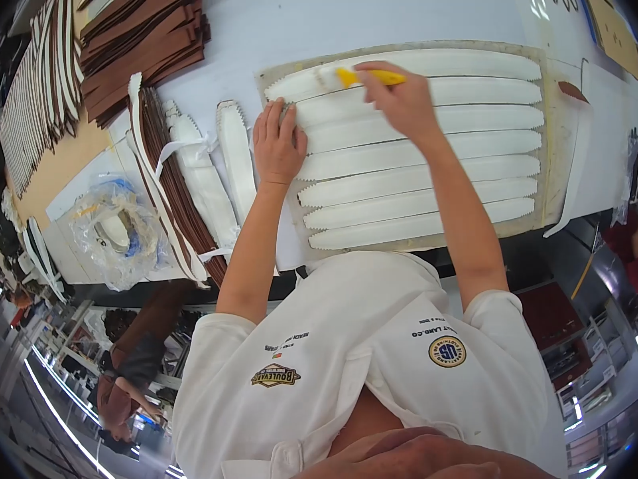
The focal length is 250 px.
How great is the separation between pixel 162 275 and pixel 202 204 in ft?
1.15

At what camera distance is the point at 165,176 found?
42.4 centimetres

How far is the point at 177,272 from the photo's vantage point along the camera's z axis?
655 millimetres

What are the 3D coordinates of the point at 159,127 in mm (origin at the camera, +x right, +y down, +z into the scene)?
(-314, -218, 371)

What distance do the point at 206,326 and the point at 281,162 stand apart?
0.946ft

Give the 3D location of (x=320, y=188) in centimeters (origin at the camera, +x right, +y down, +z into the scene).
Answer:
(0.3, -10.2, 48.3)

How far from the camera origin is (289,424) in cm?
16.8

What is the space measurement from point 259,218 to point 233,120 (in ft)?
0.63

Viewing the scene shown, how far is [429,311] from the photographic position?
0.27 m

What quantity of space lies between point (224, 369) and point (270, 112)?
1.275 ft

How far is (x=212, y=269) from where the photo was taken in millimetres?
546

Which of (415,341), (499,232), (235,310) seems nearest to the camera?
(415,341)

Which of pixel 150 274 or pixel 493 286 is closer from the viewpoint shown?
pixel 493 286

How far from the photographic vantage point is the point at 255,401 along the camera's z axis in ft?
0.62

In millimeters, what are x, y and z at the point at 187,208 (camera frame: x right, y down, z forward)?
(-284, -65, 475)

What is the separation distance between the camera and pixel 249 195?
491 mm

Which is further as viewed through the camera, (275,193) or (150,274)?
(150,274)

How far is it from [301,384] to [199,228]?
42.4cm

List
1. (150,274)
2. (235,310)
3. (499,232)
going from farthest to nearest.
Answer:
1. (150,274)
2. (499,232)
3. (235,310)

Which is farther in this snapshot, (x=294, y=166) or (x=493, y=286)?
(x=294, y=166)

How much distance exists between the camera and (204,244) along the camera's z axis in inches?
20.52

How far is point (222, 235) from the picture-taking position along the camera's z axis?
53.5cm

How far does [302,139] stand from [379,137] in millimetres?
141
